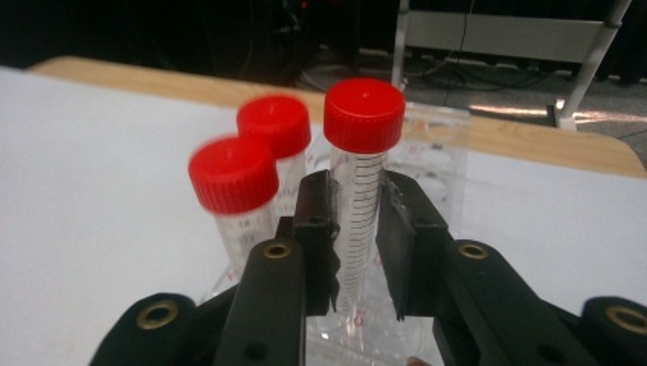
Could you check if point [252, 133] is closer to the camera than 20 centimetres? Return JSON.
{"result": true}
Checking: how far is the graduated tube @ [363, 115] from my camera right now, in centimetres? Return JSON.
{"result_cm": 7}
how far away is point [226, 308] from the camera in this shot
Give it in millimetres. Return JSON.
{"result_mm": 67}
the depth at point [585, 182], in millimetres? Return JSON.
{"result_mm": 251}
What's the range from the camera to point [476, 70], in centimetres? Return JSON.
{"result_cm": 181}
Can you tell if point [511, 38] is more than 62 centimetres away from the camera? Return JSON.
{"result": true}
